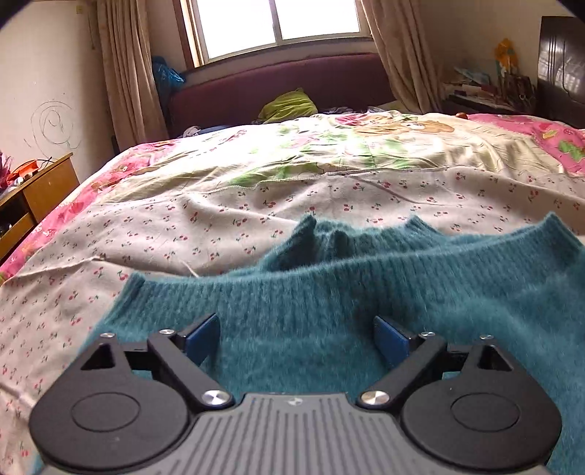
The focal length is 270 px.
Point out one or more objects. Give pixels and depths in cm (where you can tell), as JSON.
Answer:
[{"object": "window", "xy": [277, 26]}, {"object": "bed", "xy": [329, 154], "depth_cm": 45.4}, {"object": "green pillow", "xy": [288, 106], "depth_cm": 153.3}, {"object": "cherry-print sheet", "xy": [182, 227], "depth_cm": 33.4}, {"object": "wooden cabinet", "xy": [40, 197]}, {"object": "teal sweater", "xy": [329, 311], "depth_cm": 15.7}]

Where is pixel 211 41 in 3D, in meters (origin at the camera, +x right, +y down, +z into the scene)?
(-0.689, -1.754, 1.667)

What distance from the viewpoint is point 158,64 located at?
156.0 centimetres

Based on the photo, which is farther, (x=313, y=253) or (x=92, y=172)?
(x=92, y=172)

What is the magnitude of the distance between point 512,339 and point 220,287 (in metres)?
0.19

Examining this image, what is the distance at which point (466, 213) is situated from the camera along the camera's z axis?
0.27 meters

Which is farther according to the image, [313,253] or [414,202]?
[414,202]

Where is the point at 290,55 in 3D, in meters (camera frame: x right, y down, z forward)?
(-0.035, -1.456, 1.612)

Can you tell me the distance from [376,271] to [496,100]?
150.0 cm

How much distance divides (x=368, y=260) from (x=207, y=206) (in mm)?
249

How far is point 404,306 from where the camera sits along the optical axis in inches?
5.79

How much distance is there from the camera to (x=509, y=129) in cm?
54.7

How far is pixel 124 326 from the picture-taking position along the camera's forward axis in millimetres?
161

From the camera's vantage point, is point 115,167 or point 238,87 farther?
point 238,87

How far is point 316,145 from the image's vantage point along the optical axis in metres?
0.54

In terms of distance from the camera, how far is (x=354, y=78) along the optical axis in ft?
5.06

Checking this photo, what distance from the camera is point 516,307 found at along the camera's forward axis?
124 millimetres

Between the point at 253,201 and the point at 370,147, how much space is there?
0.846 ft
